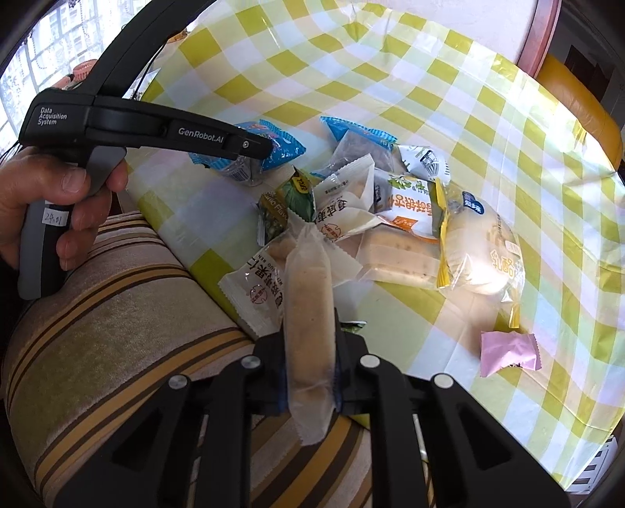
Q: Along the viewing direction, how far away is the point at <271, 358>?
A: 83 mm
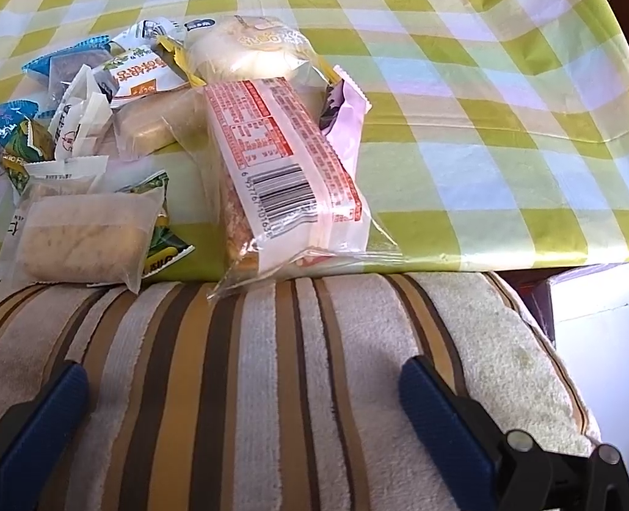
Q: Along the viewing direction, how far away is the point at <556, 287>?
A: 214 mm
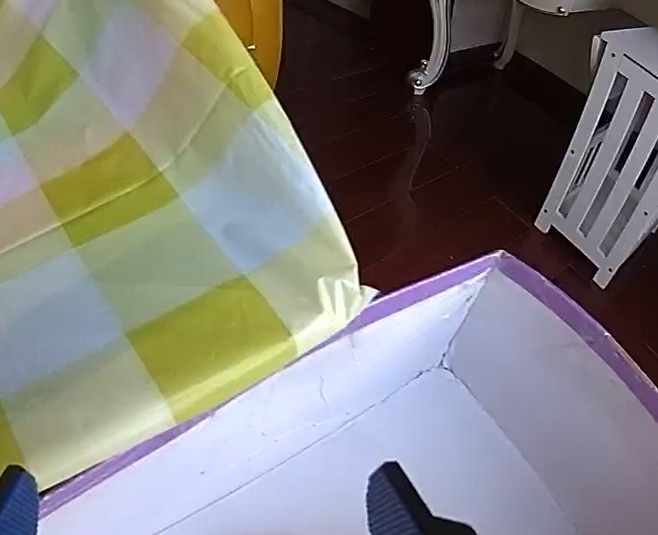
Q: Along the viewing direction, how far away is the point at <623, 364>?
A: 260 mm
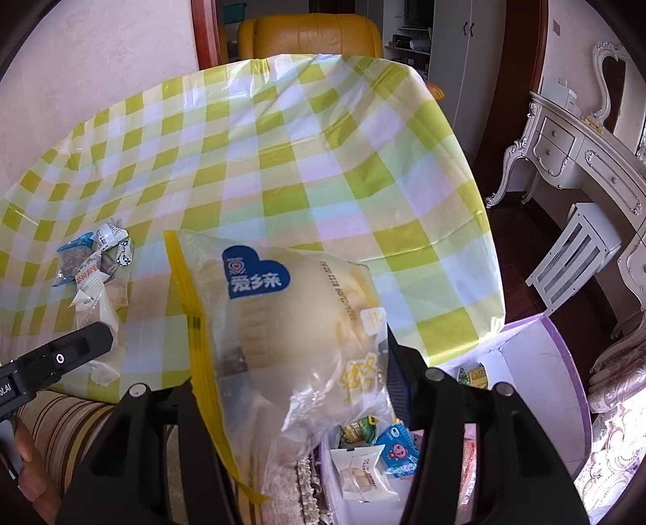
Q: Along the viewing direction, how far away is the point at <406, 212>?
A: 271 mm
